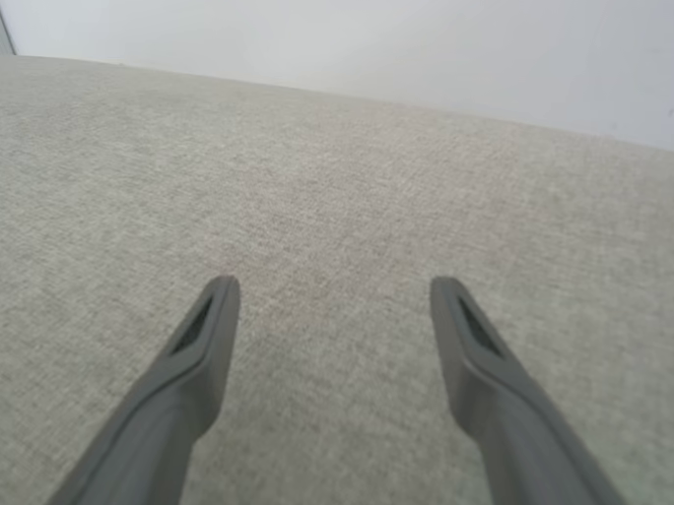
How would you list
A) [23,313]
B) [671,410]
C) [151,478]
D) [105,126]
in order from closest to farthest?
[151,478] < [671,410] < [23,313] < [105,126]

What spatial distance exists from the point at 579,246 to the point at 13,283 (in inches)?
6.36

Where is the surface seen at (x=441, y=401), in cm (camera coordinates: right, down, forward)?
(2.2, 3.1, 9.9)

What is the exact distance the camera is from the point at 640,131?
0.410 metres

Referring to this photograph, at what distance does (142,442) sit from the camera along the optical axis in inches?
2.72

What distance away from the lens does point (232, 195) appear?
0.550 ft

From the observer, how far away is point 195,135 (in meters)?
0.214

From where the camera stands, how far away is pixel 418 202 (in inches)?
6.45

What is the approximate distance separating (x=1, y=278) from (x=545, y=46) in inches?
17.02

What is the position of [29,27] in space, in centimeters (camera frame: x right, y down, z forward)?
(-51.0, -37.4, 78.0)

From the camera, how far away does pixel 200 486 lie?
0.281 feet

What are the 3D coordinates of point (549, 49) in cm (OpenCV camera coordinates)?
(18.1, -17.3, 41.4)

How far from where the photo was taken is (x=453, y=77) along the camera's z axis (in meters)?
0.468

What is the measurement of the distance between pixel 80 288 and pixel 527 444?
0.372ft

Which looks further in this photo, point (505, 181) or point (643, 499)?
point (505, 181)

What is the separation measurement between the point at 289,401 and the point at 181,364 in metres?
0.027

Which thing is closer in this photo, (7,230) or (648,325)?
(648,325)

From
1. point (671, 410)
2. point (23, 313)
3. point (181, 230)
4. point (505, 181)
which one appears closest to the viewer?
point (671, 410)

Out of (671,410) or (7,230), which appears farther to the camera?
(7,230)

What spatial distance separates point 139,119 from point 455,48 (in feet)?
1.078

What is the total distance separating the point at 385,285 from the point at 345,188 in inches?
2.16

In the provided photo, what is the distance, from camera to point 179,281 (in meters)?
0.129

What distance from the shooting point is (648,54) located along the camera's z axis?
14.94 inches
